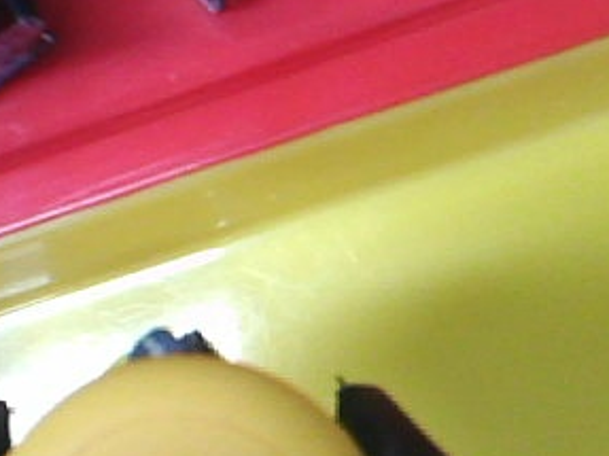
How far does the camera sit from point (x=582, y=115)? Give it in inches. I'd estimate 9.4 in.
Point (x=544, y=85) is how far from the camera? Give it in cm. It's about 22.3 cm away.
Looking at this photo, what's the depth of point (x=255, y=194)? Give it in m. It's 0.229 m away.
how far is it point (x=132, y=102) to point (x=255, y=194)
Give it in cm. 4.1 cm or so.
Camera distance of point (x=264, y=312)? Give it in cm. I'd say 24.2 cm.
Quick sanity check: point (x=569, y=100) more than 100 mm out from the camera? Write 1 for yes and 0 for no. 1
